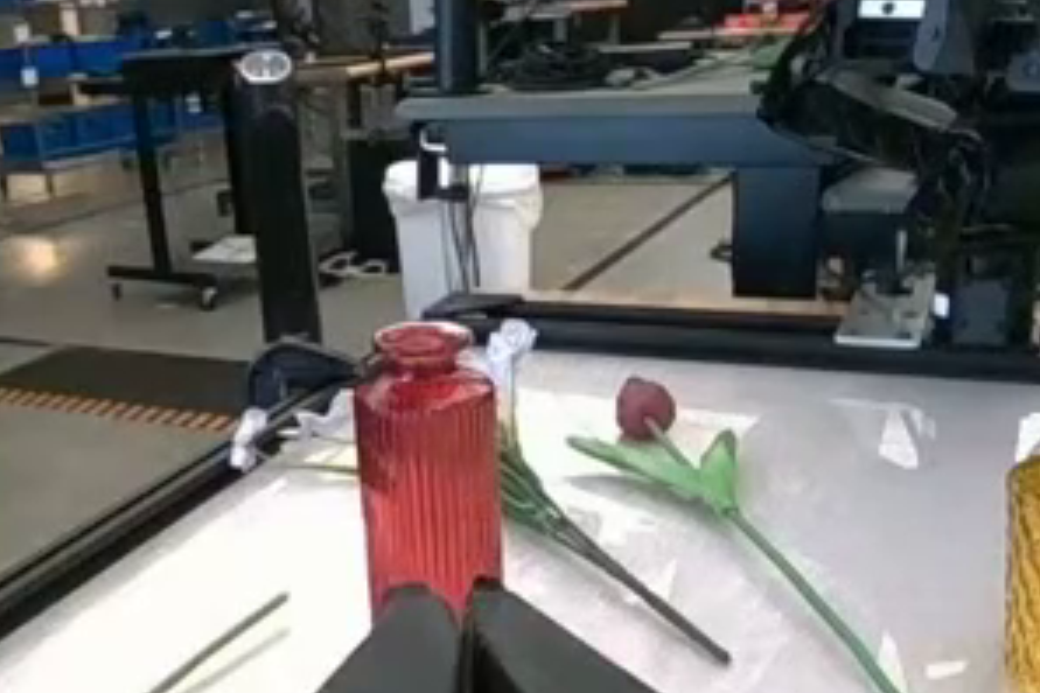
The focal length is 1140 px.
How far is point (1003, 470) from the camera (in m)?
0.561
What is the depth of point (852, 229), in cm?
95.4
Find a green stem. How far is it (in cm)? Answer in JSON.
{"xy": [863, 656], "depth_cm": 41.2}
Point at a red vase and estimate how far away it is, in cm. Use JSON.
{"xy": [428, 428], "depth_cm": 38.7}
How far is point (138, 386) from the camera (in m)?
3.466
